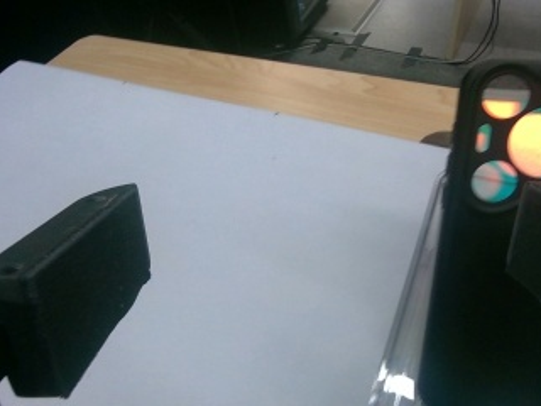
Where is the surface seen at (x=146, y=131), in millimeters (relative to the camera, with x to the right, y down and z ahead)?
(-120, -70, 371)

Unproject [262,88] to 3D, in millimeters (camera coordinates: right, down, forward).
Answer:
(-8, -127, 409)

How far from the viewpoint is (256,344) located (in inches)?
8.70

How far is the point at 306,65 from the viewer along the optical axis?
62.16 inches

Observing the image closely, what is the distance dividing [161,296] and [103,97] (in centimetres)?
27.0

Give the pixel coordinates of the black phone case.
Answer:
(480, 274)

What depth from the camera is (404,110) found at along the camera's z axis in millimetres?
342

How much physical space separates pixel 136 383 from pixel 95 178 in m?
0.192

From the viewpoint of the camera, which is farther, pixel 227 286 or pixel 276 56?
pixel 276 56

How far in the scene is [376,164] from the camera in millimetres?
283

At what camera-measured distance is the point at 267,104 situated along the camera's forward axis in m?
0.391

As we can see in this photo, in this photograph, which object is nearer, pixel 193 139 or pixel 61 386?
pixel 61 386

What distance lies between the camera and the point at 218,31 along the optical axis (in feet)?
4.611

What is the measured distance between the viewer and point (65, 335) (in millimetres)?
66

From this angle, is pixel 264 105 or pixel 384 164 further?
pixel 264 105

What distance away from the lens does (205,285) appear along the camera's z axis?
0.831ft

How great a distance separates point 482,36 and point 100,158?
1.640 m

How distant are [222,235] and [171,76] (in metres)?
0.273
